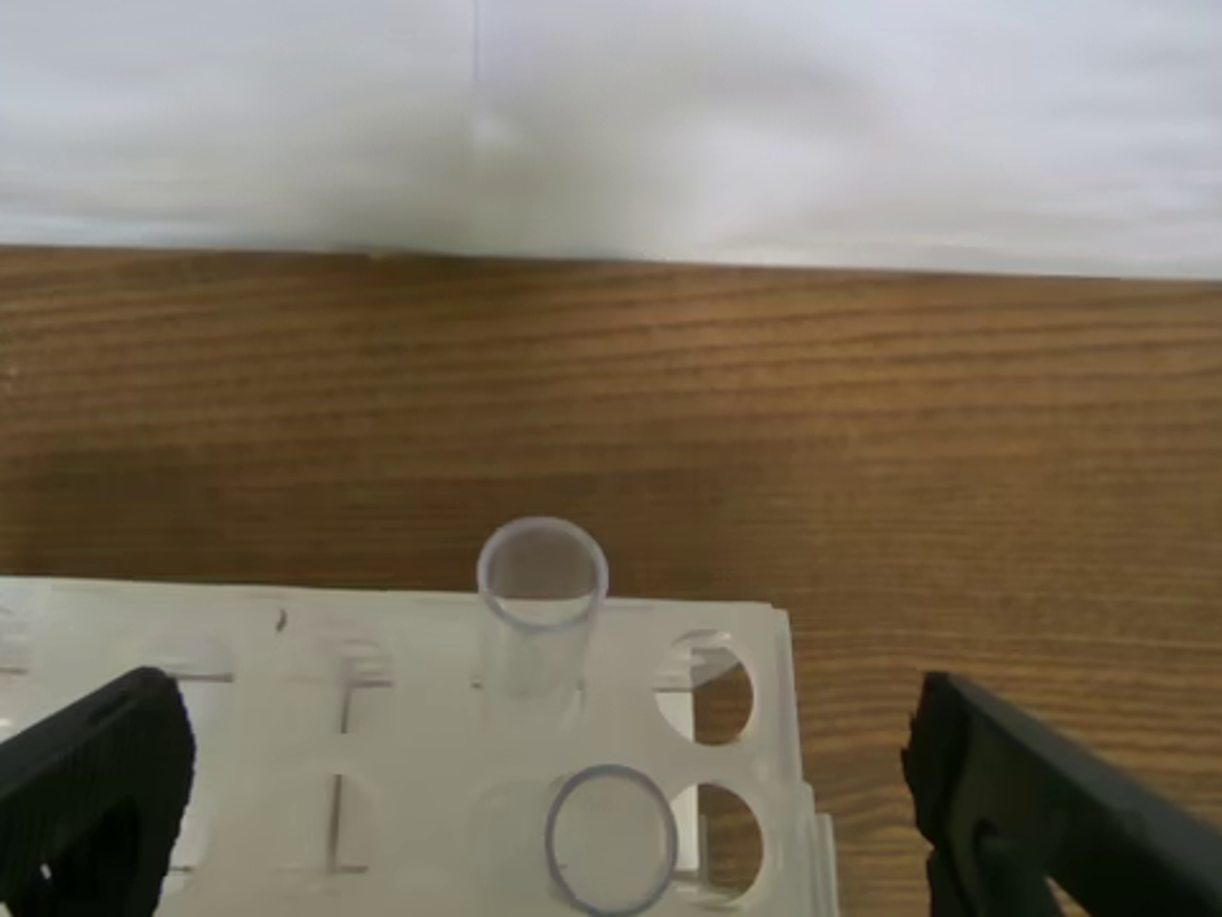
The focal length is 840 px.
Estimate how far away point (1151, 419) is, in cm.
27.5
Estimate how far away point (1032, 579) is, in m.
0.249
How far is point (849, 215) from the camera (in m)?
0.266
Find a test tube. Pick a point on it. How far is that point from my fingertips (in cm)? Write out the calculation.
Where the fingertips would meet: at (548, 723), depth ~ 9.9 cm
Test tube: at (540, 676), depth ~ 14.1 cm
Forward = object depth - fingertip depth = 14.1 - 9.9 = 4.2 cm
Right of the fingertips ~ -0.1 cm
Down from the fingertips ~ 0.5 cm
Straight-line distance = sqrt(forward**2 + right**2 + down**2) = sqrt(4.2**2 + (-0.1)**2 + 0.5**2) = 4.2 cm
